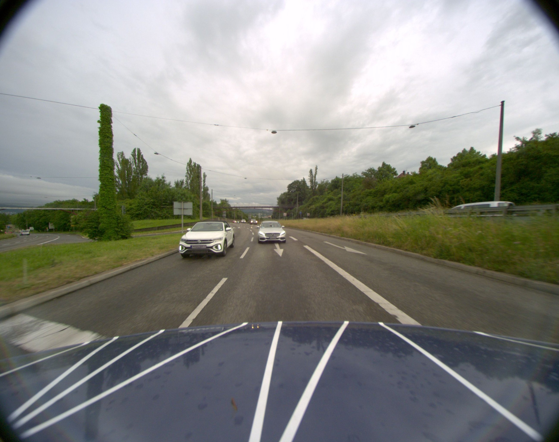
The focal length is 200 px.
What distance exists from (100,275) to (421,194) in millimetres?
35805

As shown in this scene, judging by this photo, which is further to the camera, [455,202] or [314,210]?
[314,210]

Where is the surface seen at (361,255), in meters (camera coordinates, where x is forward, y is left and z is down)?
(8.97, -3.69, 1.48)

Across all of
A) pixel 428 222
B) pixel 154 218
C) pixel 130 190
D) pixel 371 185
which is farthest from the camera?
pixel 130 190

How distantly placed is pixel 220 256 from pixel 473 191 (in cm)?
2921

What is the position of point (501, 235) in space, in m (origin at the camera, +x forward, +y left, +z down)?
(5.91, -6.65, 0.38)

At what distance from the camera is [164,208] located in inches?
1556

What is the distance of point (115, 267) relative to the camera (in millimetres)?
6743

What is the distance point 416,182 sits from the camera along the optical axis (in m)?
35.9

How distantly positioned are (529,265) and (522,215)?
3807 mm

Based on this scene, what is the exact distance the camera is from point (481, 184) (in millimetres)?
21593

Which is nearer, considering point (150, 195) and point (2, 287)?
point (2, 287)

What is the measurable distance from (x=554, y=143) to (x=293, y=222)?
3161 centimetres

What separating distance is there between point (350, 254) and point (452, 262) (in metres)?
3.73

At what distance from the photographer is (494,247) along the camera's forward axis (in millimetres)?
5627

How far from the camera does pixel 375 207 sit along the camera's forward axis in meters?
39.4

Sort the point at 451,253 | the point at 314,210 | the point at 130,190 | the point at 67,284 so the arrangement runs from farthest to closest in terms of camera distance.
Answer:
1. the point at 130,190
2. the point at 314,210
3. the point at 451,253
4. the point at 67,284

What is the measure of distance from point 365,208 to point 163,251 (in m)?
39.7

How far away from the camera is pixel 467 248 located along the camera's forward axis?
238 inches

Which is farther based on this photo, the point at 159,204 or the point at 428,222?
the point at 159,204

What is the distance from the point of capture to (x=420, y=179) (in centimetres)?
3680

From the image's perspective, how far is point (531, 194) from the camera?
58.0 ft

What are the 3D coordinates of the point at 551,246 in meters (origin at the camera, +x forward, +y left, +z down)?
(4.41, -6.09, 0.52)
